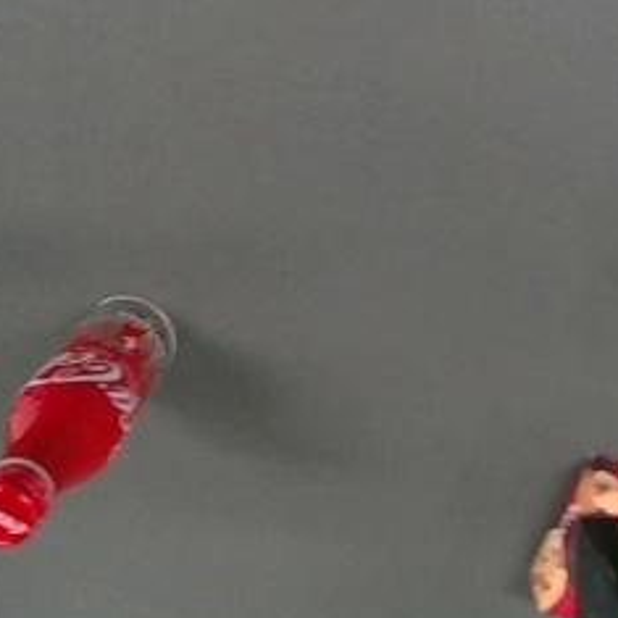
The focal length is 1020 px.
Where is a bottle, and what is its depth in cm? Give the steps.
Location: (74, 408)
Opposite edges: (20, 392), (115, 449)
Apparent size = √((115 - 20)² + (449 - 392)²) = 111 px
True size ≈ 5.0 cm
Depth = focal length · true size / apparent size = 1020 · 5.0 / 111 = 45.9 cm
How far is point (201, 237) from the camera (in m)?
0.55
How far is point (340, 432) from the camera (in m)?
0.57
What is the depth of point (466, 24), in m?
0.52
